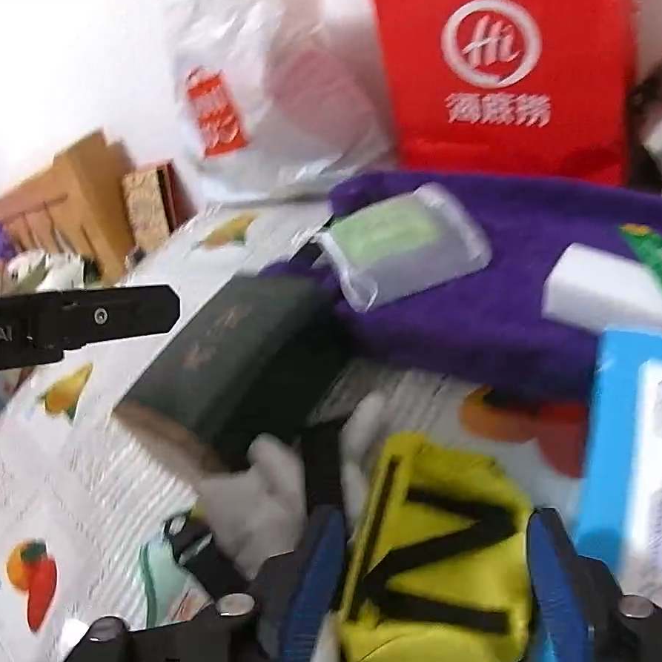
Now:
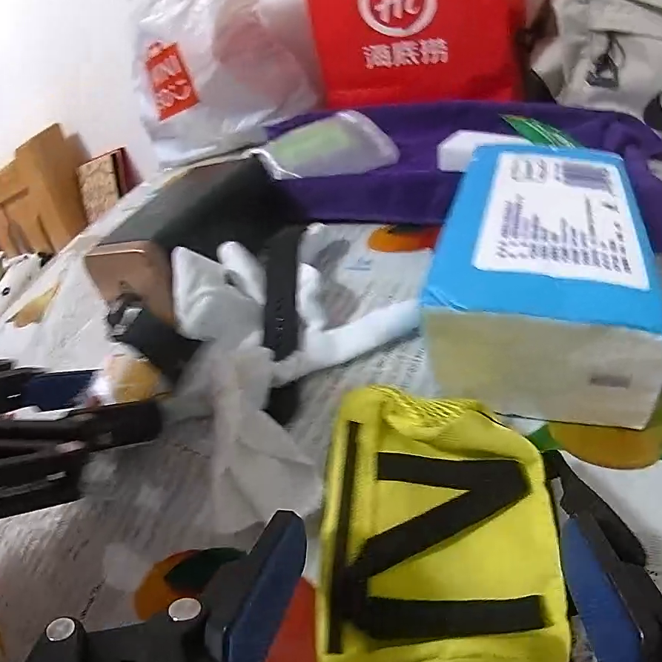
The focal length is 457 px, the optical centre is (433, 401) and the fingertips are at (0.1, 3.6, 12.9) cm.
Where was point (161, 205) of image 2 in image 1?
[205, 355]
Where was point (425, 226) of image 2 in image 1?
[528, 401]
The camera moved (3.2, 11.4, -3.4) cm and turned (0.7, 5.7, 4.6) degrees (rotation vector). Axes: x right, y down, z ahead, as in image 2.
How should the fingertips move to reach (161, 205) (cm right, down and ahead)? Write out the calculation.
Match in image 1: (205, 355)
Lens distortion: too large to triangulate
Depth by eye ≈ 23.7 cm
Right of the camera ≈ -17.6 cm
Down from the camera ≈ -12.7 cm
From the fingertips = (right, down, depth) - fingertips = (-17.6, -12.7, 23.7) - (0.1, 3.6, 12.9) = (-17.7, -16.3, 10.8) cm
Would the fingertips close on that exact spot? no
